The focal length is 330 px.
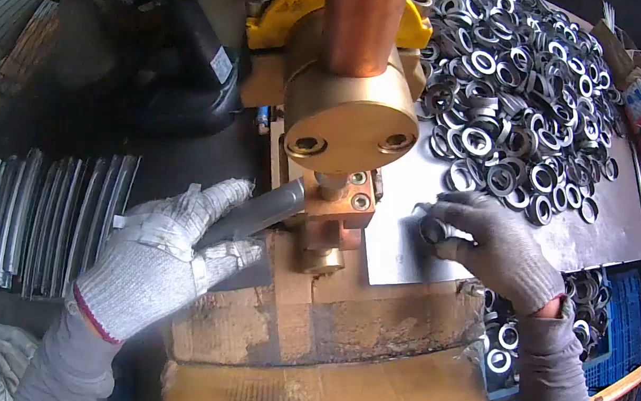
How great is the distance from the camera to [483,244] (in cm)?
32.3

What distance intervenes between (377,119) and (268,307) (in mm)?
344

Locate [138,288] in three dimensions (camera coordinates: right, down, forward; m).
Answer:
(-0.137, 0.062, 0.207)

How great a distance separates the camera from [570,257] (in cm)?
45.9

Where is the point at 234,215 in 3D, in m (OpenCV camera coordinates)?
(-0.080, 0.013, 0.293)

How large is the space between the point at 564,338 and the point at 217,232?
384 millimetres

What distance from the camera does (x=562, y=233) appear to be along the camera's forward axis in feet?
1.562

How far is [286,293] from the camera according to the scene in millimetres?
409

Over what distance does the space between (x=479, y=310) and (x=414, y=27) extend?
41.5 centimetres

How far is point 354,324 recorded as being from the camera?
407 mm

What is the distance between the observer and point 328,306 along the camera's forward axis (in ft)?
1.343

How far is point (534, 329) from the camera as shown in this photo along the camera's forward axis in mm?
279

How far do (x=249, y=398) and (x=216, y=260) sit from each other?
19.1cm

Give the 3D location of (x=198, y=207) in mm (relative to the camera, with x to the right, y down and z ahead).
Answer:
(-98, 4, 246)

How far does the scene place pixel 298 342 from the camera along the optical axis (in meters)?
0.396

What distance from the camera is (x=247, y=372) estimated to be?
372 mm
